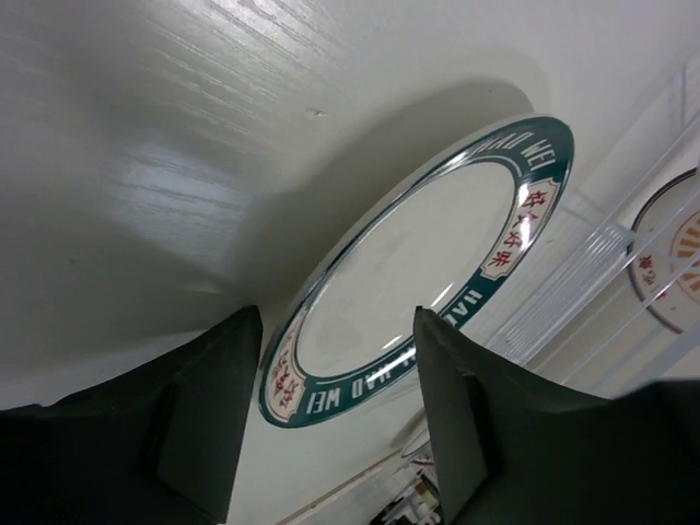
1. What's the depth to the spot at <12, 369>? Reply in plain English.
The camera is separated from the spot at <12, 369> by 10.3 cm.
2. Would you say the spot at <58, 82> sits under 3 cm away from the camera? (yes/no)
No
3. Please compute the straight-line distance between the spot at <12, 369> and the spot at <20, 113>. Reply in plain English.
The straight-line distance between the spot at <12, 369> and the spot at <20, 113> is 6.7 cm.
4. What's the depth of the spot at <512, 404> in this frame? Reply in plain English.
From where the picture was taken, the spot at <512, 404> is about 6.3 cm away.
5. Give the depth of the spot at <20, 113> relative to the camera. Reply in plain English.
The distance between the lens and the spot at <20, 113> is 6.9 cm.
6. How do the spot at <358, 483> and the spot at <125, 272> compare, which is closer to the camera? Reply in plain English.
Of the spot at <358, 483> and the spot at <125, 272>, the camera is closer to the spot at <125, 272>.
